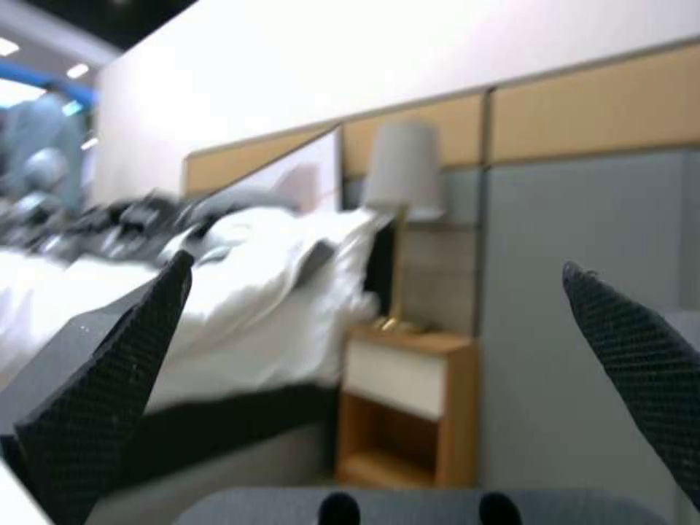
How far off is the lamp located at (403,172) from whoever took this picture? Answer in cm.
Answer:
Maybe 119.2 cm.
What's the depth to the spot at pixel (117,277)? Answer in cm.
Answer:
About 73.6 cm.
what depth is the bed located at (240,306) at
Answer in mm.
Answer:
About 902 mm.
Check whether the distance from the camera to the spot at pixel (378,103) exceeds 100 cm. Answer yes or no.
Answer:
Yes
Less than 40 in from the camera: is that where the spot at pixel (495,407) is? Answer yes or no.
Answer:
No
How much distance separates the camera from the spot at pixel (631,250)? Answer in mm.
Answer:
It's roughly 1019 mm from the lens.
